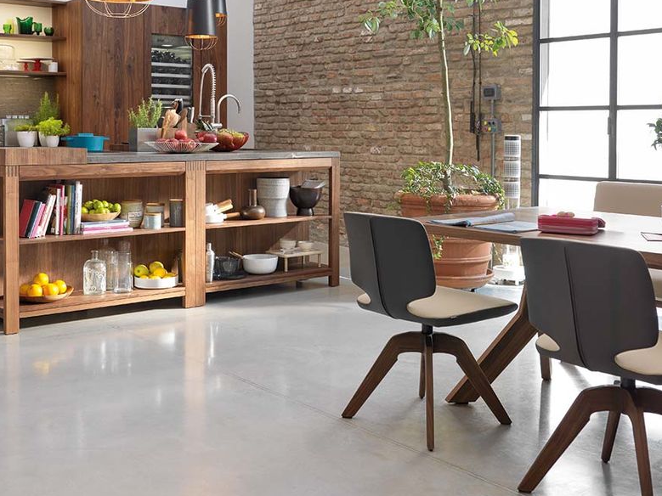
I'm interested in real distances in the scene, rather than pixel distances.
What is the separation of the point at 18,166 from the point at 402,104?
13.3 feet

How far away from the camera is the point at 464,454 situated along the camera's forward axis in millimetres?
3123

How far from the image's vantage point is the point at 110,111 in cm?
793

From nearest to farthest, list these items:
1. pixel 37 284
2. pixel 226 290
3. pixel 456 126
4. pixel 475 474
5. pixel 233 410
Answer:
pixel 475 474
pixel 233 410
pixel 37 284
pixel 226 290
pixel 456 126

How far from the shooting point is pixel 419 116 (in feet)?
25.4

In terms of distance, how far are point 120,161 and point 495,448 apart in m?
2.84

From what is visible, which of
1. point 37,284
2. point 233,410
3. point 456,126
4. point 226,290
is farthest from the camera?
point 456,126

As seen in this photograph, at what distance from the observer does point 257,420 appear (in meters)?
3.45

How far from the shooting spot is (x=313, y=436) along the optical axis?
10.8 feet

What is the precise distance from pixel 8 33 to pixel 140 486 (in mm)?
6025

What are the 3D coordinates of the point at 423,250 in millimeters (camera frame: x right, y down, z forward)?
(327, 6, 3149)

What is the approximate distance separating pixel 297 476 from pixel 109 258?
282 cm

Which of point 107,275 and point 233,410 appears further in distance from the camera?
point 107,275

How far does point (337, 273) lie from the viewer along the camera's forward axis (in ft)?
20.7

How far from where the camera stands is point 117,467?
2.96 m

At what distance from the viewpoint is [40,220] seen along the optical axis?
16.1 feet

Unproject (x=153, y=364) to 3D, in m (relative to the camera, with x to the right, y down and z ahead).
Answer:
(-0.85, 0.56, 4.24)

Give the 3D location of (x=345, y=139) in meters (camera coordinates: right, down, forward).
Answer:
(0.14, -1.06, 8.55)

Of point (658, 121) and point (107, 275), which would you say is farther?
point (107, 275)

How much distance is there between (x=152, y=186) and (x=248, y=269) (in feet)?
2.85

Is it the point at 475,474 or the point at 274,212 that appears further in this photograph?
the point at 274,212

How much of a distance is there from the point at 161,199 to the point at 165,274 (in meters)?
0.54

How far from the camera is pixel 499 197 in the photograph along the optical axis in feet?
20.2
